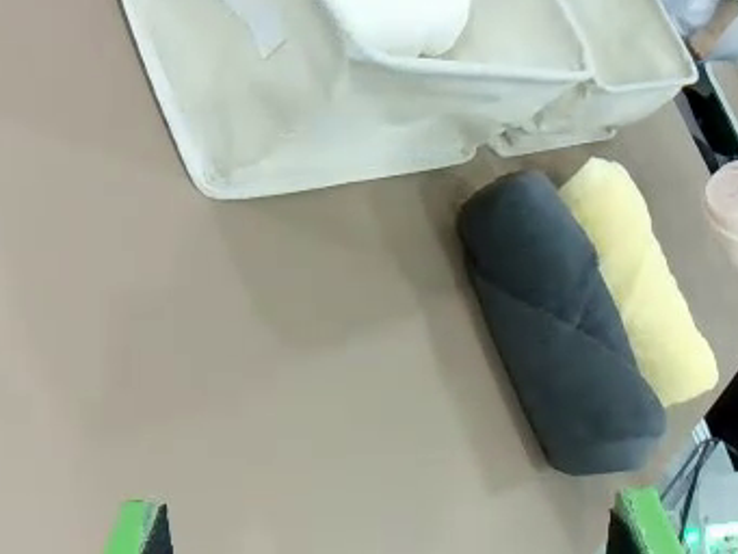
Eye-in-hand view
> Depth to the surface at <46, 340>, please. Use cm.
around 33.4cm
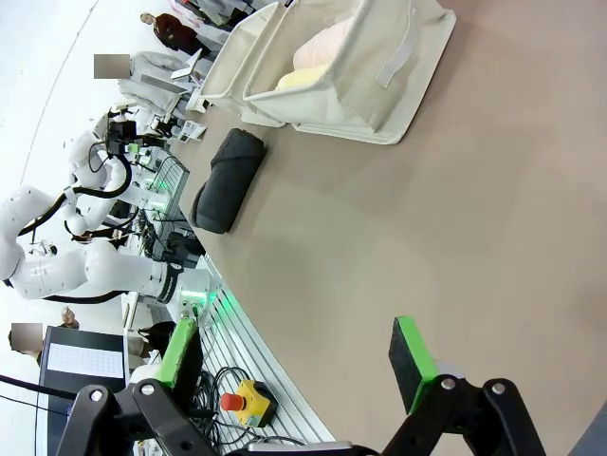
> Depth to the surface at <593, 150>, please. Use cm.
around 20.2cm
